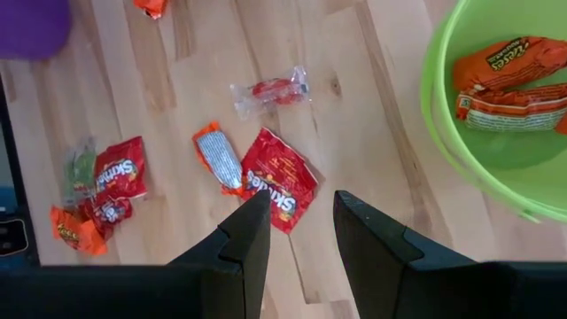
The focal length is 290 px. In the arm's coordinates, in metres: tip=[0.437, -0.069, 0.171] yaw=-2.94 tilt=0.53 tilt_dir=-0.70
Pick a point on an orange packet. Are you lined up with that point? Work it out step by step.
Orange packet: pixel (520, 60)
Going straight down, the gripper lands at: (355, 186)
Error right in the image ≈ 0.121 m
Error up in the image ≈ 0.096 m
Image right, in the arm's axes = (cos(yaw), sin(yaw)) = (cos(-2.94), sin(-2.94)) = (-0.980, -0.200)
Image up, in the arm's axes = (-sin(yaw), cos(yaw)) = (0.200, -0.980)
Move = error right × image right + error up × image up = 0.121 × (-0.980, -0.200) + 0.096 × (0.200, -0.980) = (-0.099, -0.118) m
Goal = tip + move = (0.437, -0.069) + (-0.099, -0.118) = (0.338, -0.187) m
Distance to move = √((-0.099)² + (-0.118)²) = 0.154 m
Lined up (within 0.02 m)? 0.154 ≥ 0.02, so no
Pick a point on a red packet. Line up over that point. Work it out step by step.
Red packet: pixel (120, 162)
Going straight down, the gripper lands at: (355, 186)
Error right in the image ≈ -0.263 m
Error up in the image ≈ 0.022 m
Image right, in the arm's axes = (cos(yaw), sin(yaw)) = (cos(-2.94), sin(-2.94)) = (-0.980, -0.200)
Image up, in the arm's axes = (-sin(yaw), cos(yaw)) = (0.200, -0.980)
Move = error right × image right + error up × image up = -0.263 × (-0.980, -0.200) + 0.022 × (0.200, -0.980) = (0.262, 0.031) m
Goal = tip + move = (0.437, -0.069) + (0.262, 0.031) = (0.699, -0.038) m
Distance to move = √(0.262² + 0.031²) = 0.264 m
Lined up already (within 0.02 m)? 0.264 ≥ 0.02, so no
